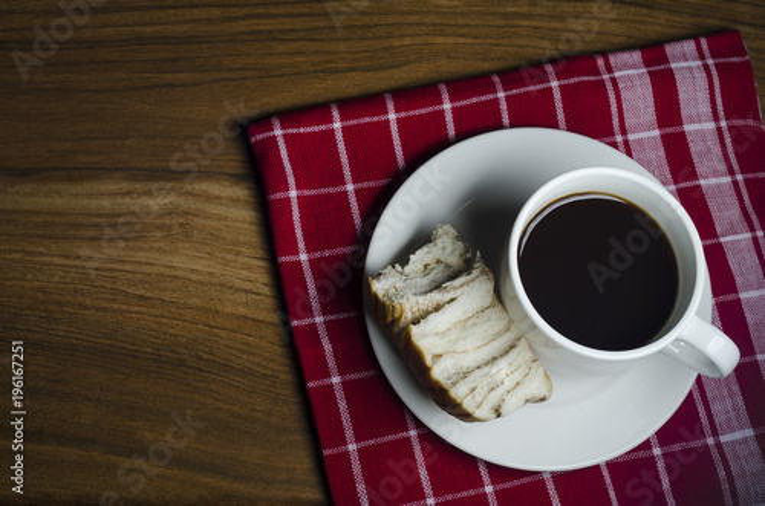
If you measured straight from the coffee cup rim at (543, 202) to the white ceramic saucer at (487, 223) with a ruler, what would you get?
1.7 inches
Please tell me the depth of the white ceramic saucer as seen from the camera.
18.6 inches
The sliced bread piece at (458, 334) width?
1.9 inches
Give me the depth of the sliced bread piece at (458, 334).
17.6 inches
